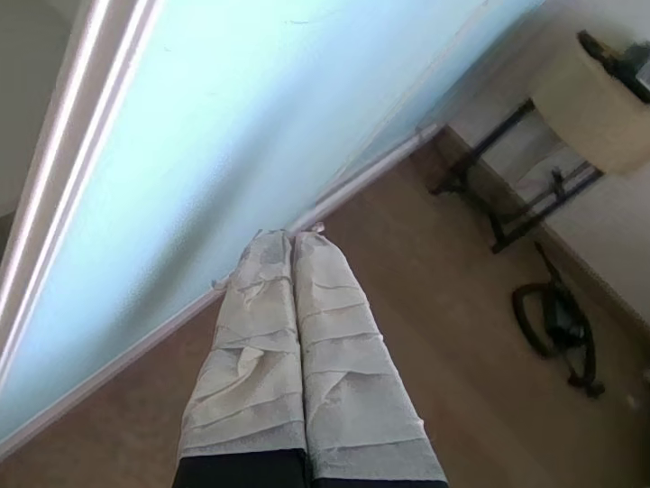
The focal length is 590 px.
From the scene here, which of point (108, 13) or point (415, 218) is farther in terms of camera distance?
point (415, 218)

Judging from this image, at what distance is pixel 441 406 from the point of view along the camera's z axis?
155.2 centimetres

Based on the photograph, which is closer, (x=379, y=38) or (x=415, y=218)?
(x=379, y=38)

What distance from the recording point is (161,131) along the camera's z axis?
425mm

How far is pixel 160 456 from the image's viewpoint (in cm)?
98.3

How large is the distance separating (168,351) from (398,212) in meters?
1.052

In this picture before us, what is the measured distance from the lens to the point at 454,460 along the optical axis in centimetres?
147.0

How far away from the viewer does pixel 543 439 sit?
65.77 inches

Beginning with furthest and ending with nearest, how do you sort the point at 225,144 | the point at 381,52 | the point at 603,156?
the point at 603,156, the point at 381,52, the point at 225,144

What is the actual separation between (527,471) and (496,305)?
530 mm

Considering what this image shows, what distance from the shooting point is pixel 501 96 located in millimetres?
2184

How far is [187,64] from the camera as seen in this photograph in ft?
1.259

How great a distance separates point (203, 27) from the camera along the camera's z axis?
1.208 feet

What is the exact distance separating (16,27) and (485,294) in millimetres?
1577

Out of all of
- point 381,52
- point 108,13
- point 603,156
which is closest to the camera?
point 108,13

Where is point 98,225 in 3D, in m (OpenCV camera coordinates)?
(-0.185, -0.016, 0.460)

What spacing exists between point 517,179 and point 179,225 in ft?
5.961

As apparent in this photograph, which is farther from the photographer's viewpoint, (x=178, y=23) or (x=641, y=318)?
(x=641, y=318)

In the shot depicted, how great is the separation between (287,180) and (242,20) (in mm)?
526

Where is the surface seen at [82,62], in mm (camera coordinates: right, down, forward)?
(-138, -104, 322)

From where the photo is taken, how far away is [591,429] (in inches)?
70.47

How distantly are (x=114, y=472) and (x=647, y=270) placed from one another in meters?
1.940

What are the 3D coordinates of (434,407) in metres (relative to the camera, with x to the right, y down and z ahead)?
(0.276, 0.418, 1.540)
